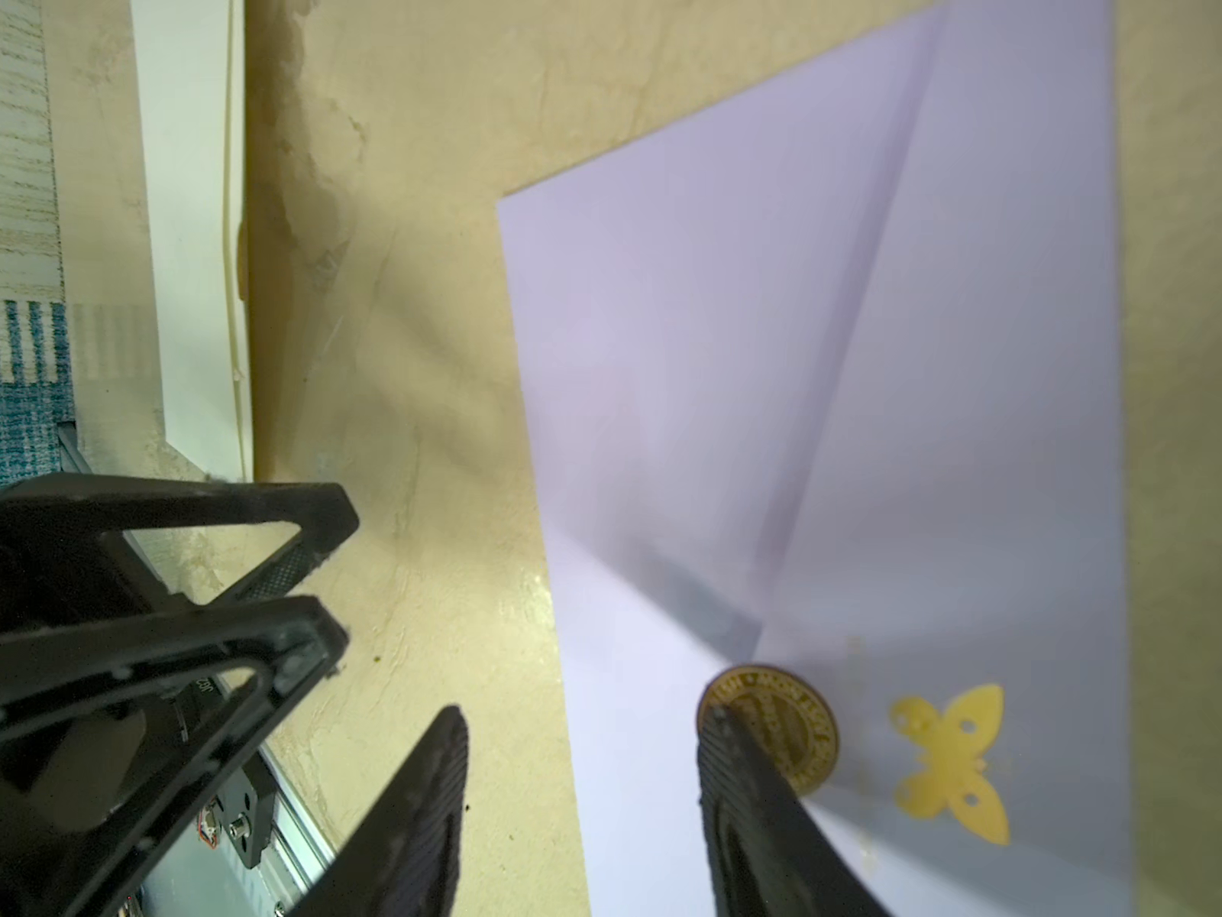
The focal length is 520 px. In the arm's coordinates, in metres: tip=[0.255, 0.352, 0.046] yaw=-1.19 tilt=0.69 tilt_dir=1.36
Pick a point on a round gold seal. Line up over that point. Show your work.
Round gold seal: pixel (777, 704)
Spot straight below the gripper: (663, 670)
Error right in the image ≈ 0.027 m
Error up in the image ≈ 0.002 m
Image right, in the arm's axes = (cos(yaw), sin(yaw)) = (cos(-1.19), sin(-1.19)) = (0.372, -0.928)
Image up, in the arm's axes = (-sin(yaw), cos(yaw)) = (0.928, 0.372)
Move = error right * image right + error up * image up = 0.027 * (0.372, -0.928) + 0.002 * (0.928, 0.372) = (0.012, -0.024) m
Goal = tip + move = (0.255, 0.352) + (0.012, -0.024) = (0.267, 0.328) m
Distance to move = sqrt(0.012^2 + (-0.024)^2) = 0.027 m
Lined up before the move (within 0.02 m)? 0.027 >= 0.02, so no
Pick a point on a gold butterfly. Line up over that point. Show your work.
Gold butterfly: pixel (955, 737)
Spot straight below the gripper: (663, 670)
Error right in the image ≈ 0.056 m
Error up in the image ≈ 0.006 m, after correcting for the viewing angle (in raw pixels, the point is below the landing spot)
Image right, in the arm's axes = (cos(yaw), sin(yaw)) = (cos(-1.19), sin(-1.19)) = (0.372, -0.928)
Image up, in the arm's axes = (-sin(yaw), cos(yaw)) = (0.928, 0.372)
Move = error right * image right + error up * image up = 0.056 * (0.372, -0.928) + 0.006 * (0.928, 0.372) = (0.026, -0.050) m
Goal = tip + move = (0.255, 0.352) + (0.026, -0.050) = (0.281, 0.302) m
Distance to move = sqrt(0.026^2 + (-0.050)^2) = 0.056 m
Lined up before the move (within 0.02 m)? 0.056 >= 0.02, so no
